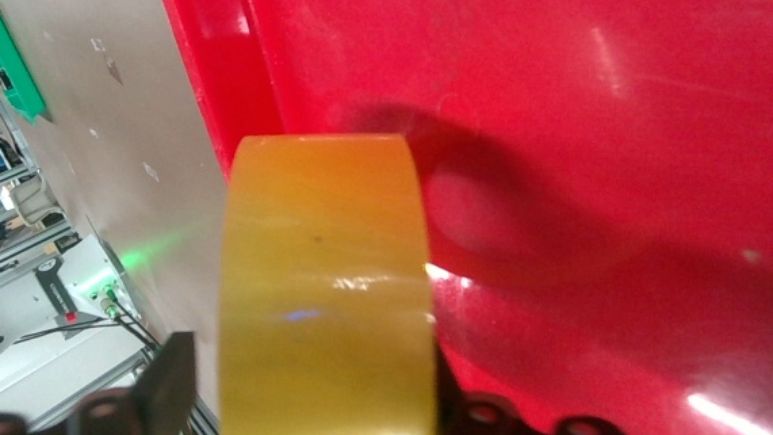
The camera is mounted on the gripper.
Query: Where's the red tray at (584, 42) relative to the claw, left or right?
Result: right
